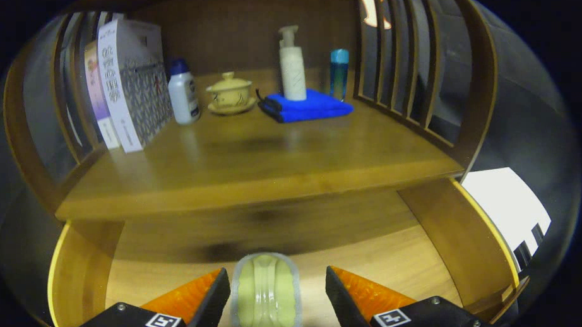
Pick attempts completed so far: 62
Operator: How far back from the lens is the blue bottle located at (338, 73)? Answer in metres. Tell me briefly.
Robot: The blue bottle located at (338, 73) lies at roughly 0.36 m from the camera.
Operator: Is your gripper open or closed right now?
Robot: It's open.
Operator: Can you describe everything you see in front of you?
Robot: I see a wooden shelf with slatted sides, holding some upright boxes or books, a white bottle with a dark blue cap, a small lidded bowl on a saucer, a white pump bottle, a blue folded cloth and a teal bottle. Below it is an open wooden drawer or compartment with a pale greenish, clear-looking item inside. My two gripper fingers, with orange parts, reach in from the bottom of the view.
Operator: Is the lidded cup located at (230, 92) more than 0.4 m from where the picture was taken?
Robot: no
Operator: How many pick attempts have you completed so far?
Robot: 62 pick attempts
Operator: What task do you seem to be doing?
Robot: I seem to be reaching for the pale greenish item in the open wooden compartment, perhaps to pick it up or after putting it down.
